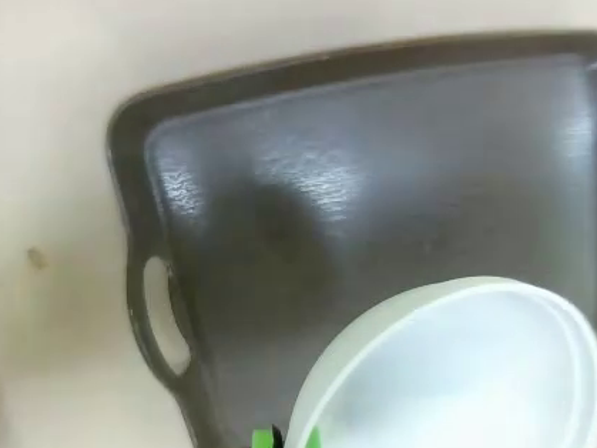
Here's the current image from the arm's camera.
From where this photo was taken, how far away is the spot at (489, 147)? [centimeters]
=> Somewhere near 38 cm.
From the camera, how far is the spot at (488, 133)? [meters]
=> Roughly 0.38 m.
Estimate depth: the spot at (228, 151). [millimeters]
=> Around 334 mm.
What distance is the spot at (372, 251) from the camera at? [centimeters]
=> Close to 37 cm.
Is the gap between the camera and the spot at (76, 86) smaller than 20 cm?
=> Nope.
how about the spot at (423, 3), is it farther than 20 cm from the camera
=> Yep.
